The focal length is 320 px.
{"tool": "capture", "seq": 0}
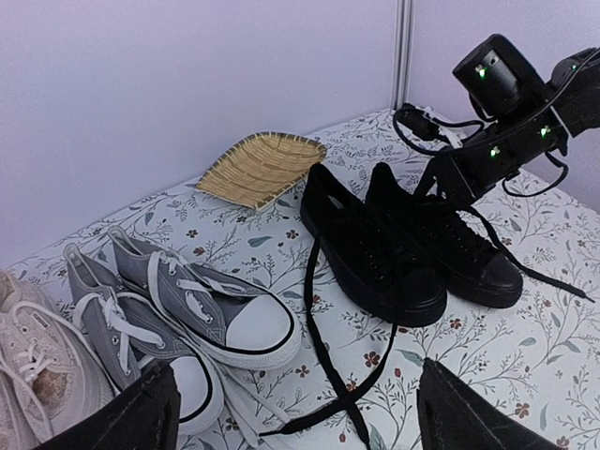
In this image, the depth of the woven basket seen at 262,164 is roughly 558 millimetres.
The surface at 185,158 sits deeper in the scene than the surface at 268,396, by 268 millimetres.
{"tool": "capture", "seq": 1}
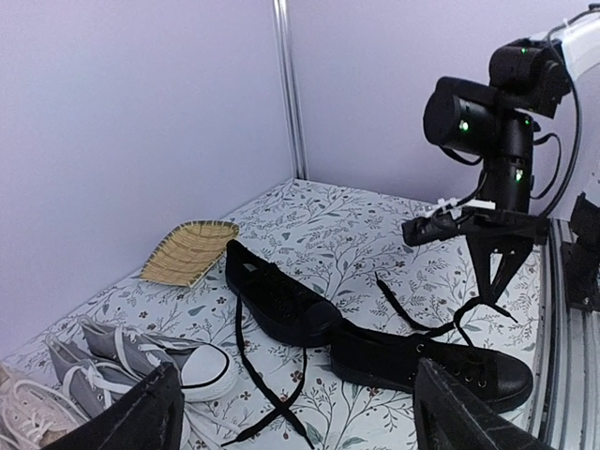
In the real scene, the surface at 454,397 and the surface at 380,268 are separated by 483 millimetres, point to point.
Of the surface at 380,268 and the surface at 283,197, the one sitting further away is the surface at 283,197.
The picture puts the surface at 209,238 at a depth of 674 millimetres.
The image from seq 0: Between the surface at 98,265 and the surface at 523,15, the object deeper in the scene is the surface at 523,15.
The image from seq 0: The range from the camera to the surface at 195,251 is 410 millimetres.
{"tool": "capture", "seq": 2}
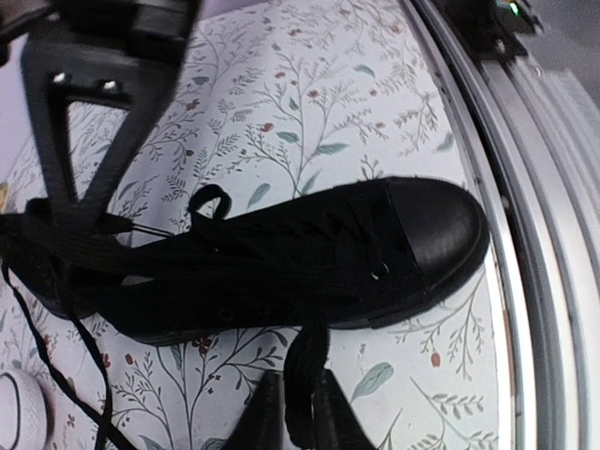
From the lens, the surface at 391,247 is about 148 millimetres away.
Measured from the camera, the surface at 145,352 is 201 millimetres away.
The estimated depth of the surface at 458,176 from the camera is 208 millimetres.
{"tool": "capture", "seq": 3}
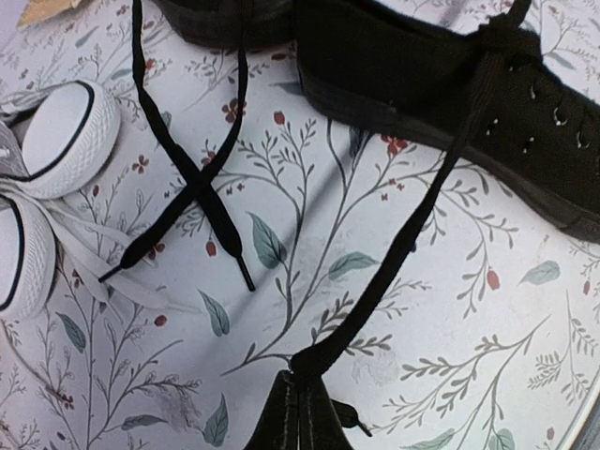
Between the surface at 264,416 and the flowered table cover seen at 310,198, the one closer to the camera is the surface at 264,416.
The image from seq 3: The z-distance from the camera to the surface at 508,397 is 124 millimetres.
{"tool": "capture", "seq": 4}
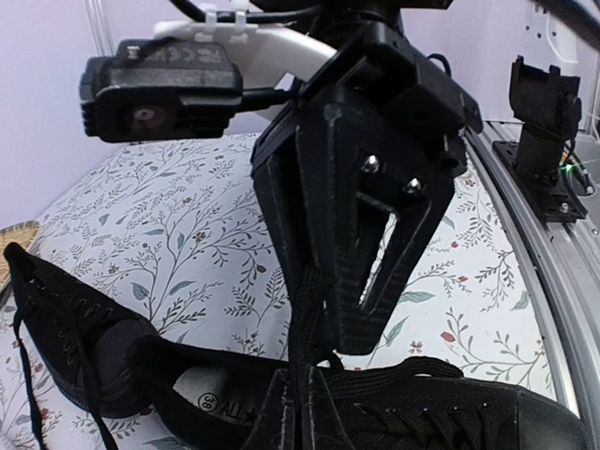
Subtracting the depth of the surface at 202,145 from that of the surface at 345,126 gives -466 millimetres.
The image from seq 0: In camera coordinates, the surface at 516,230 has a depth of 415 millimetres.
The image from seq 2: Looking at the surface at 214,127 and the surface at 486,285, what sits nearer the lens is the surface at 486,285.
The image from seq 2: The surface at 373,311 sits 151 millimetres from the camera.
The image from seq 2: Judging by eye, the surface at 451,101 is 246 millimetres from the camera.
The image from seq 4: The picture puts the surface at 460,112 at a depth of 105 millimetres.
